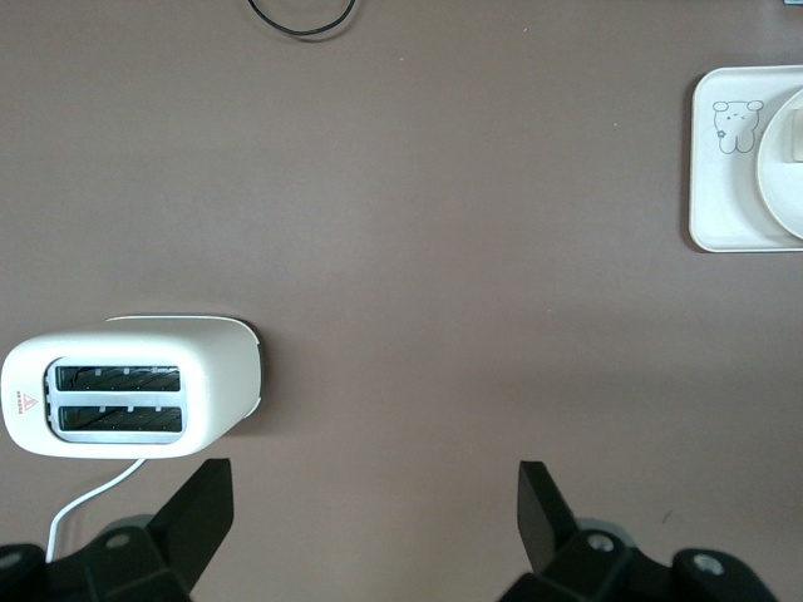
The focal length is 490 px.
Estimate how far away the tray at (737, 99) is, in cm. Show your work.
Real size ≈ 22.2 cm
Opposite edges: (745, 68), (745, 251)
Size in pixels = 251 − 68 = 183 px
Distance from the camera = focal length × real size / size in pixels = 490 × 22.2 / 183 = 59.4 cm
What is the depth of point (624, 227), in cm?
60.9
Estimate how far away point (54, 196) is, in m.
0.63
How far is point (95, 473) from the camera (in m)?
0.66
